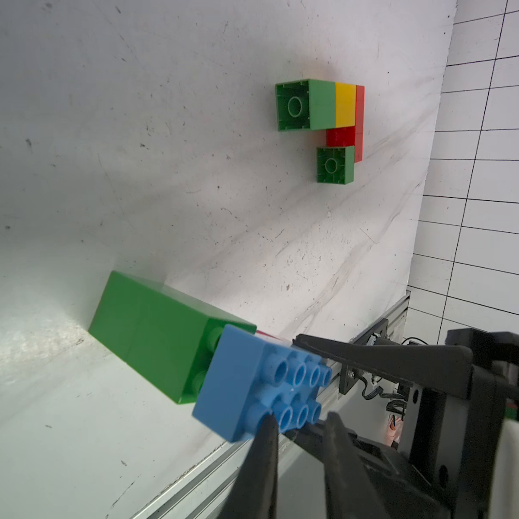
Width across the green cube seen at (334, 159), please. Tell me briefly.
Around 3.6 cm, I'd say.
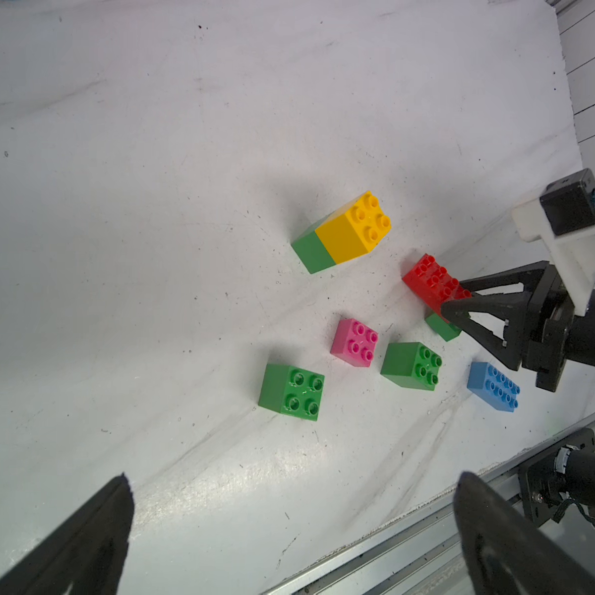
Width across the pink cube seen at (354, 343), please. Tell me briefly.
Around 3.7 cm, I'd say.
